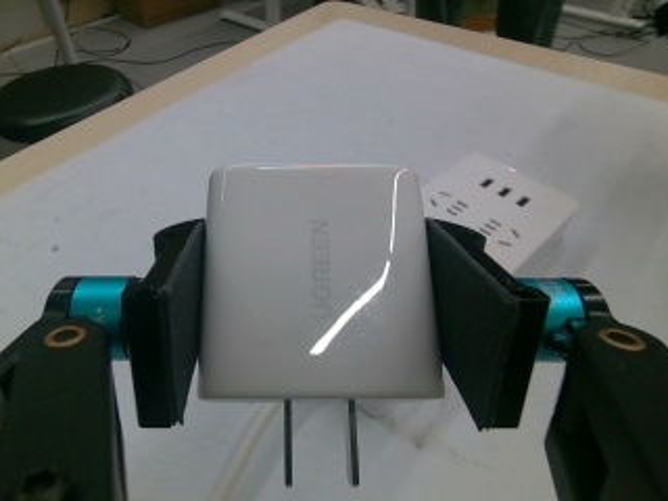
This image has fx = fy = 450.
Operator: After rotating the image 360 degrees, is the white UGREEN charger at x=320, y=320 on the left or right of the white power strip at x=481, y=197? Return JSON.
Robot: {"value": "left"}
Operator: Where, left or right, would the white power strip at x=481, y=197 be in a top-bottom flipped copy of the picture? Return JSON.
Robot: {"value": "right"}
